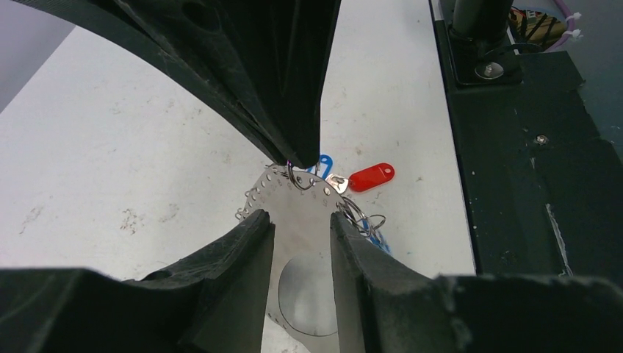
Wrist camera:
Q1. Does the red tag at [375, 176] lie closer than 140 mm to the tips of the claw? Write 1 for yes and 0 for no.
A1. 0

